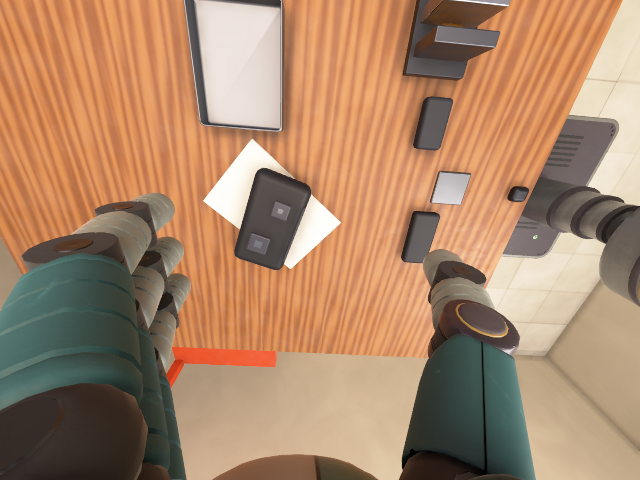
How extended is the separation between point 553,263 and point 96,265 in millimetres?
2168

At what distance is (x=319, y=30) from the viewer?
395mm

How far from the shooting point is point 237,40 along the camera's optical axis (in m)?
0.397

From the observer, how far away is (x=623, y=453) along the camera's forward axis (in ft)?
4.375

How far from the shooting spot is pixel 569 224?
787mm

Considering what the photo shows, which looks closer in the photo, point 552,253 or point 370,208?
point 370,208

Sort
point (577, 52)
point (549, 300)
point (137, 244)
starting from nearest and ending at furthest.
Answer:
1. point (137, 244)
2. point (577, 52)
3. point (549, 300)

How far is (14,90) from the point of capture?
428 mm

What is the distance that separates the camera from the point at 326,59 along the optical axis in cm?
41.2

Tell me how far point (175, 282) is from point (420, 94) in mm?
501

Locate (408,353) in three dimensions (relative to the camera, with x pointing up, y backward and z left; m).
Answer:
(-0.365, -0.746, -0.284)

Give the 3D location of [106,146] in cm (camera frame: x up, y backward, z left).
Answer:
(19.0, -47.1, 43.3)

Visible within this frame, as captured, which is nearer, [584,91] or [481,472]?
[481,472]

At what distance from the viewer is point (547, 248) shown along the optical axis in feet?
3.786

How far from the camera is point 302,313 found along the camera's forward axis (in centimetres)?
66.8

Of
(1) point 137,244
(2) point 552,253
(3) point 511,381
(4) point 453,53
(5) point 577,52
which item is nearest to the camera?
(3) point 511,381

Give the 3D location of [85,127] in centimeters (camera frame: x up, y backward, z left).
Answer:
(22.1, -45.5, 46.0)

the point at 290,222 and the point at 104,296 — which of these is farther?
the point at 290,222

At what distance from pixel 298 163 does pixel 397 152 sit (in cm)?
20.7

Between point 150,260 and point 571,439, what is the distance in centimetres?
233.4

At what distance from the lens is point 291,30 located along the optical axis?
1.295ft

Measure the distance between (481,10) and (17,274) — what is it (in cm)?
239.1

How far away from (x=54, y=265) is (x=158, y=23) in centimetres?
51.5
